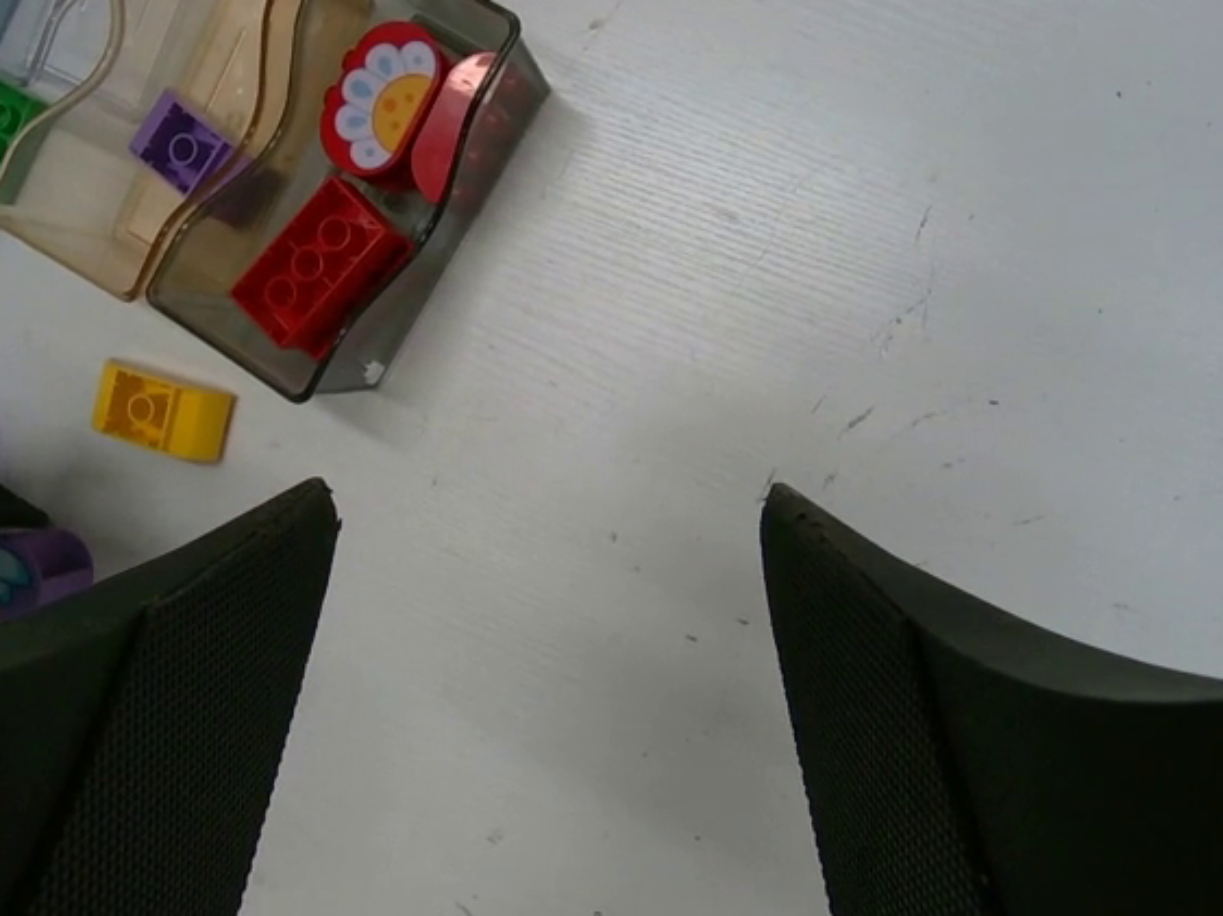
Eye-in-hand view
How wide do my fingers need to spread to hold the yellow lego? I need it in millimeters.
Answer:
33
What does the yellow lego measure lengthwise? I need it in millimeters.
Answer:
57
